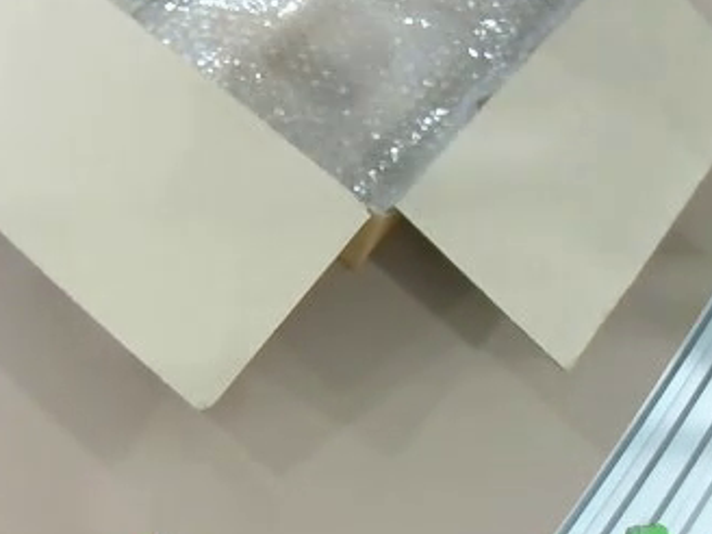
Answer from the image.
viewer distance to the point at <393, 77> (cm): 51
the point at <656, 335> distance from the point at <393, 77> (cm): 24
depth reading for the point at <532, 224> (cm): 39
the point at <361, 389> z distance from camera (cm): 46
the point at <563, 250> distance from the point at <87, 248> (cm): 24
the point at <693, 103> z-depth (cm): 44
